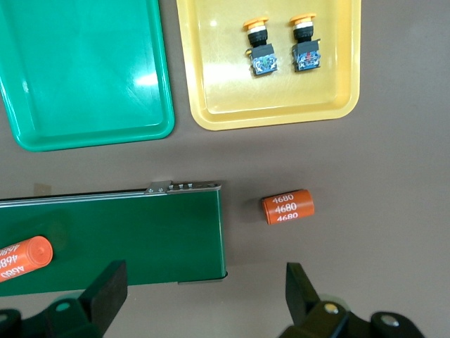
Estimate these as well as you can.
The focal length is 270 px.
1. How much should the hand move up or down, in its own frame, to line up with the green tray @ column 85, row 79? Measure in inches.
Up by 7 in.
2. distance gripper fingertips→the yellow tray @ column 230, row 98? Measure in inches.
13 in.
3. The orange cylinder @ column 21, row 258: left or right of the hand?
Left.
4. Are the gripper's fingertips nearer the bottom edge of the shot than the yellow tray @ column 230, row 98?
Yes.
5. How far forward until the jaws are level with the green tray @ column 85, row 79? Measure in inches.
11 in.
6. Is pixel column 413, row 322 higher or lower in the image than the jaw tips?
Lower.
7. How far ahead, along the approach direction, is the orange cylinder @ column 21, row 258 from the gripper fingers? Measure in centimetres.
18 cm.
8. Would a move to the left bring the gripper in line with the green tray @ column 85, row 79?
Yes.
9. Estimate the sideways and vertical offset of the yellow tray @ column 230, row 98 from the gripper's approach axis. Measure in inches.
Right by 1 in, up by 6 in.
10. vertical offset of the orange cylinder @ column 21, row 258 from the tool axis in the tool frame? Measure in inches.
Down by 3 in.
